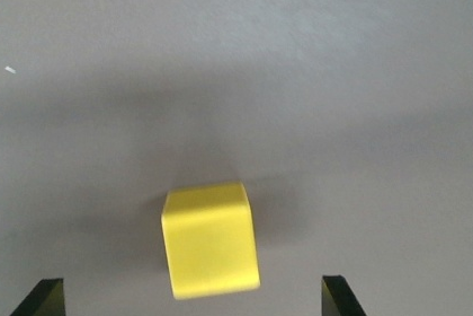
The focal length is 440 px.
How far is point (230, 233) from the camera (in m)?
0.244
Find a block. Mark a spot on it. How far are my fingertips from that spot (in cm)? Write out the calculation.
Where the fingertips would meet: at (193, 284), depth ≈ 16.4 cm
Block: at (211, 240), depth ≈ 24.5 cm
Ahead = object depth − fingertip depth = 24.5 − 16.4 = 8.1 cm
Right of the fingertips ≈ 0.5 cm
Down from the fingertips ≈ 0.5 cm
Total distance = √(ahead² + right² + down²) = √(8.1² + 0.5² + 0.5²) = 8.1 cm
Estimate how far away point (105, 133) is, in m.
0.279
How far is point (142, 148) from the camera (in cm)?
28.1
